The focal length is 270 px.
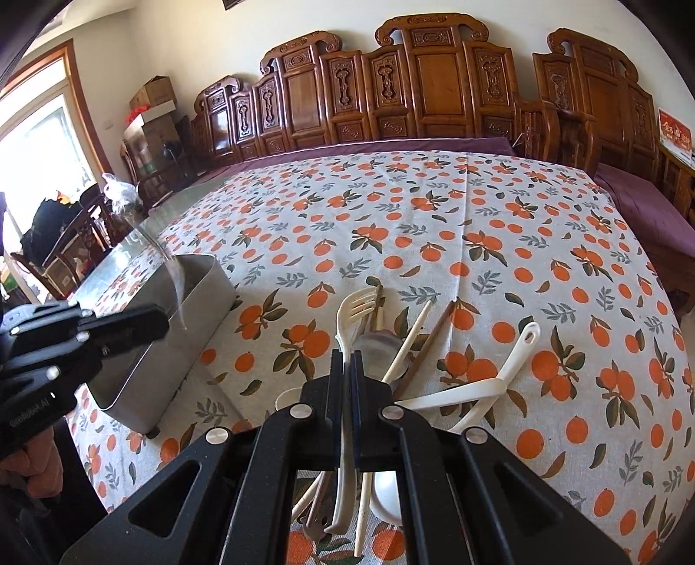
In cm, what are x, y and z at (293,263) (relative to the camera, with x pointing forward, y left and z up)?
(31.6, 6.3, 3.6)

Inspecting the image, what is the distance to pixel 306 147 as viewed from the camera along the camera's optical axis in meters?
1.294

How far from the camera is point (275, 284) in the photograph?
11.67 inches

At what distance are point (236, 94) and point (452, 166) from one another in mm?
1589

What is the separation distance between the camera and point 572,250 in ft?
0.747

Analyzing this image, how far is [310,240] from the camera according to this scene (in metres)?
0.346

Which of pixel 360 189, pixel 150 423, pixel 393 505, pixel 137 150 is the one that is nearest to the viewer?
pixel 393 505

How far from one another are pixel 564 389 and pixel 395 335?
14.7 cm

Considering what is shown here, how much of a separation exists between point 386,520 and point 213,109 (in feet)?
6.981

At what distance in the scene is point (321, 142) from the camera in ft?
4.081

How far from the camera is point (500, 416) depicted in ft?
0.473

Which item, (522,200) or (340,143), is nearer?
(522,200)

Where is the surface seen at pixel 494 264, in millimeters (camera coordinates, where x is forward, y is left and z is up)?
(243, -152, 29)

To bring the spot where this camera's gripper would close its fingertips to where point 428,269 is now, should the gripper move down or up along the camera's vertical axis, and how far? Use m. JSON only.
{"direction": "up", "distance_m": 0.061}

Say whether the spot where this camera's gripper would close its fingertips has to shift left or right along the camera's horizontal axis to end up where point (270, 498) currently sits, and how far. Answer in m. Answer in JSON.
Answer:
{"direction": "left", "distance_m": 0.018}

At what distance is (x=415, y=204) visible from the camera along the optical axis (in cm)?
35.6

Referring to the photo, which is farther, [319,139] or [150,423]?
[319,139]

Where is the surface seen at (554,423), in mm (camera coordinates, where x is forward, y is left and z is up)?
(125, -143, -89)

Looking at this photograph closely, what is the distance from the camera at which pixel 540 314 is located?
0.620 feet

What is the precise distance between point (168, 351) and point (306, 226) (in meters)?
0.252

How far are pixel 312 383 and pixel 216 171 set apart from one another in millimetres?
1882

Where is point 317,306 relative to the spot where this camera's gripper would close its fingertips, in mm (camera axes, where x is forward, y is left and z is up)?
(127, 29, 24)

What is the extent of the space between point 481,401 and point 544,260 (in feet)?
0.595

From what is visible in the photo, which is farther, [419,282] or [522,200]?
[522,200]

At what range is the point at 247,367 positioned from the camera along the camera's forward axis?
22.1cm

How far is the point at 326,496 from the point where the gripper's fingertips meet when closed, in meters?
0.092

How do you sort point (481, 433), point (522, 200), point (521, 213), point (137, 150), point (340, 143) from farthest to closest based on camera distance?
point (137, 150) → point (340, 143) → point (522, 200) → point (521, 213) → point (481, 433)
